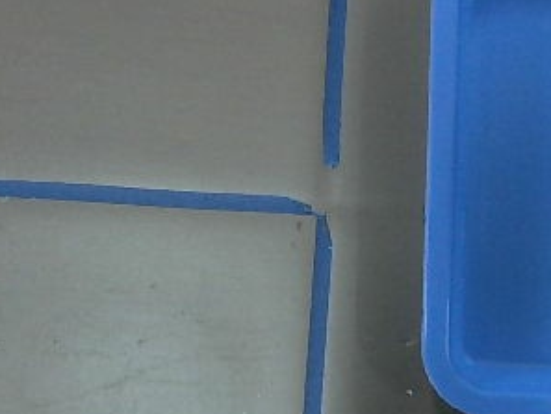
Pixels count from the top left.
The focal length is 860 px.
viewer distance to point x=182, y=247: 50.1 cm
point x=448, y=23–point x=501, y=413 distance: 21.0 cm
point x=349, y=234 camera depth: 49.3 cm
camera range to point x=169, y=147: 50.2 cm
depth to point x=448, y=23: 45.5 cm
